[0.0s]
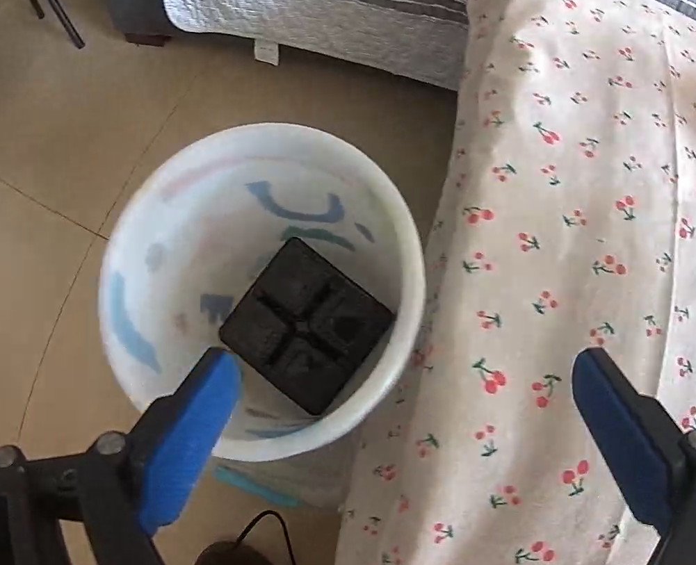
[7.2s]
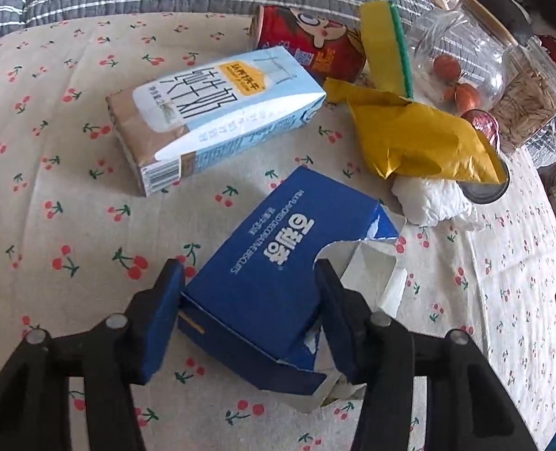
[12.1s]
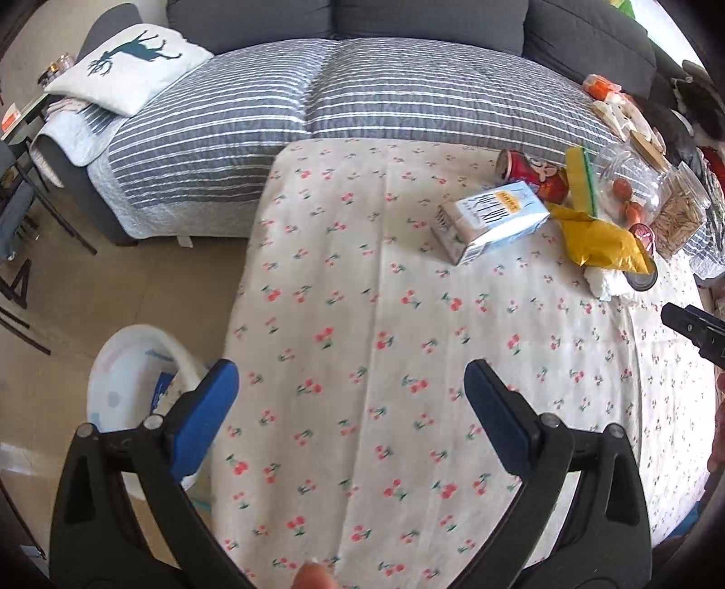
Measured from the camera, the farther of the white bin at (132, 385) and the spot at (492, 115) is the spot at (492, 115).
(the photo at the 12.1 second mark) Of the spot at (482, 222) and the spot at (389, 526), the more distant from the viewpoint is the spot at (482, 222).
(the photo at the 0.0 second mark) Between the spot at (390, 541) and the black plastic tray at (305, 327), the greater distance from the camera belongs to the black plastic tray at (305, 327).
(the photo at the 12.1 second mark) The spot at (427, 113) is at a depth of 30.6 cm.
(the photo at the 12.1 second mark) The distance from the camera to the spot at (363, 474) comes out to 15.3 cm.
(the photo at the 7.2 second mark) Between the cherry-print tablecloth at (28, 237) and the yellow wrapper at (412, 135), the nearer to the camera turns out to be the cherry-print tablecloth.
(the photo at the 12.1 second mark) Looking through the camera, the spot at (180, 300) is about 56.6 cm away.
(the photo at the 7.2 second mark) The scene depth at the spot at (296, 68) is 14.6 cm.
